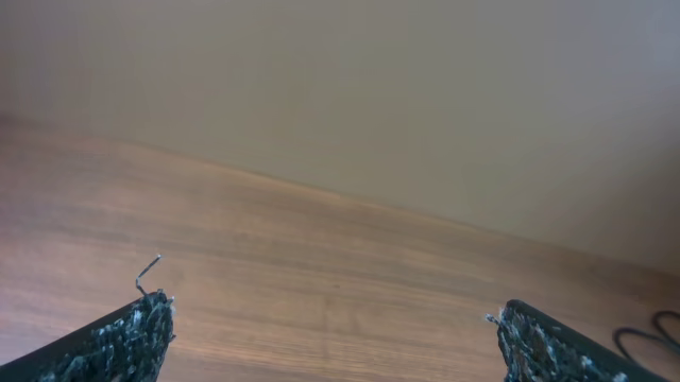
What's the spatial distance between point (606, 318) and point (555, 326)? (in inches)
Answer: 25.6 in
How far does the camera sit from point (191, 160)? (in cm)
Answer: 60.9 cm
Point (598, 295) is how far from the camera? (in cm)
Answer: 62.5 cm
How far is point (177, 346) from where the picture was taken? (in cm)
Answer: 30.3 cm
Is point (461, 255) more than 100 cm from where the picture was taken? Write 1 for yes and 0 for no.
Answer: 0
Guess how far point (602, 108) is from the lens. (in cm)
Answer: 63.7 cm
